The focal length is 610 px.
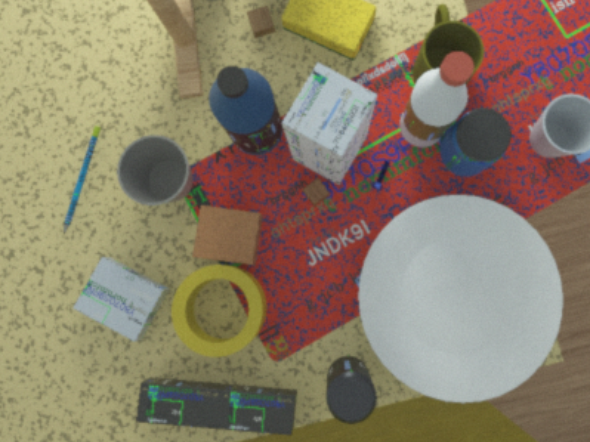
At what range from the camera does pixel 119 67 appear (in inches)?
32.50

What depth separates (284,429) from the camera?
73.3 centimetres

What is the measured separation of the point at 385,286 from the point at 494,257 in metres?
0.147

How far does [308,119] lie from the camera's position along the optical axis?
1.981ft

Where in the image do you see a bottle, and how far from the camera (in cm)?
[436,101], 62.6 cm

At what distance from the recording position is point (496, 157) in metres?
0.677

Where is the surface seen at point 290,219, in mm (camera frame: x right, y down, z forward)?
(-5, -2, 794)

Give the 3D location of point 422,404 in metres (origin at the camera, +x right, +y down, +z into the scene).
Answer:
(0.304, 0.436, 1.452)

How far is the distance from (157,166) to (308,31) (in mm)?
264

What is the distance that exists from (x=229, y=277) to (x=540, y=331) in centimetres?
39.1

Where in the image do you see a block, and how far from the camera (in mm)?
(260, 21), 799 mm

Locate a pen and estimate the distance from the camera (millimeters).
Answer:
(82,178), 807 millimeters

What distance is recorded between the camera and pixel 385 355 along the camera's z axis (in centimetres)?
75.1

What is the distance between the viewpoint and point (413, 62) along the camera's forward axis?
2.633 feet

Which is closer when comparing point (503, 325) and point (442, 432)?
point (503, 325)

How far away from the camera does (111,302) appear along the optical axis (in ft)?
2.522

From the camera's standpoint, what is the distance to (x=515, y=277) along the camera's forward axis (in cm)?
76.5

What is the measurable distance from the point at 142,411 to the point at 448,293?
398 millimetres
